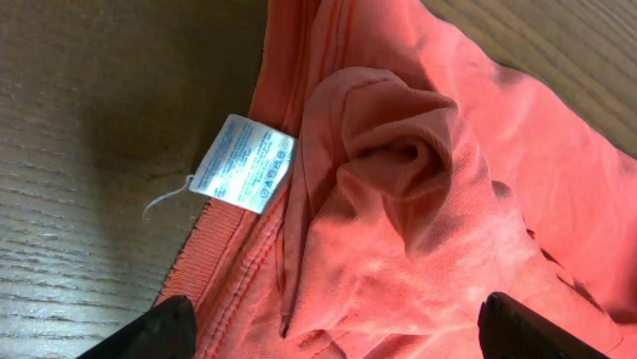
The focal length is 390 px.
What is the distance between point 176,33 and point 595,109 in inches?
9.63

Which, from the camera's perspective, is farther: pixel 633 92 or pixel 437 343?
pixel 633 92

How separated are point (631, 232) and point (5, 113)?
1.104 feet

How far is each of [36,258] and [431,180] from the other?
134 millimetres

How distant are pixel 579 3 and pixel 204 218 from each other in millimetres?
244

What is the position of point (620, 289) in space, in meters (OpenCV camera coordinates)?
(0.203, 0.074, 0.252)

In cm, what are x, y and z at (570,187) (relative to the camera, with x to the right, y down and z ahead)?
(14.7, 0.5, 22.1)

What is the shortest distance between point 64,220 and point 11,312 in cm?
3.3

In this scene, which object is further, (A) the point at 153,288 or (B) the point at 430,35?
(B) the point at 430,35

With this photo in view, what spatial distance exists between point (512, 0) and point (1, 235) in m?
0.245

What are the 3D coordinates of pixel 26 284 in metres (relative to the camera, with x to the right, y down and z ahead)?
(-0.095, 0.034, 0.132)

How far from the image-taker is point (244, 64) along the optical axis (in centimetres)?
15.3

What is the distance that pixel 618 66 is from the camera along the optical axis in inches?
9.58

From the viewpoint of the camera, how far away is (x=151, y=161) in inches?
5.65

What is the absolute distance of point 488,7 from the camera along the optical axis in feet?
0.649

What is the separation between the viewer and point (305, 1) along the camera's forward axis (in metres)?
0.152

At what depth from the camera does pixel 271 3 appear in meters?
0.154

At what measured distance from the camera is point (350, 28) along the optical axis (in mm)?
153

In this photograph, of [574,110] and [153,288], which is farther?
[574,110]

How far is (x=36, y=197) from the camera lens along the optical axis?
131 millimetres

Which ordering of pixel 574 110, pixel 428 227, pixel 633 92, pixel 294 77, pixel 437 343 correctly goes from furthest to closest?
1. pixel 633 92
2. pixel 574 110
3. pixel 437 343
4. pixel 294 77
5. pixel 428 227

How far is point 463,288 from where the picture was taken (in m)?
0.147

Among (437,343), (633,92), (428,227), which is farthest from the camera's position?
(633,92)
